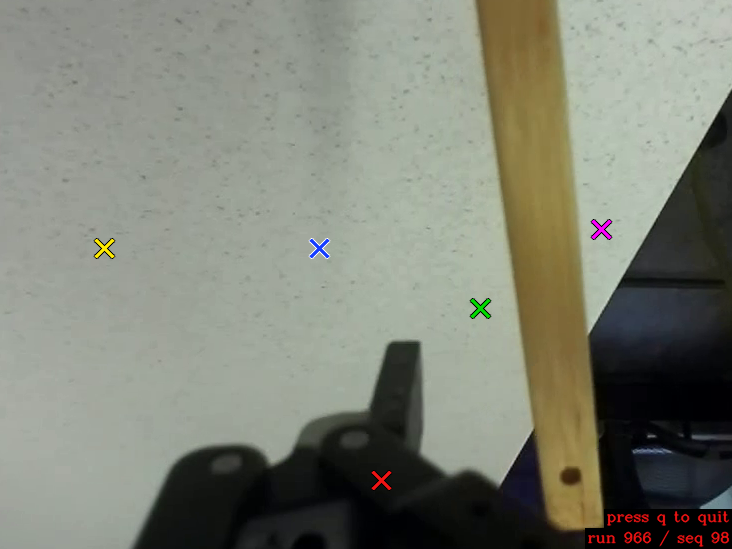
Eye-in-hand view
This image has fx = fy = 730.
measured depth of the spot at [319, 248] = 376mm
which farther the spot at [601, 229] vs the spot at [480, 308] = The spot at [480, 308]
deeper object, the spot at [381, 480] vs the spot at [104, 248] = The spot at [104, 248]
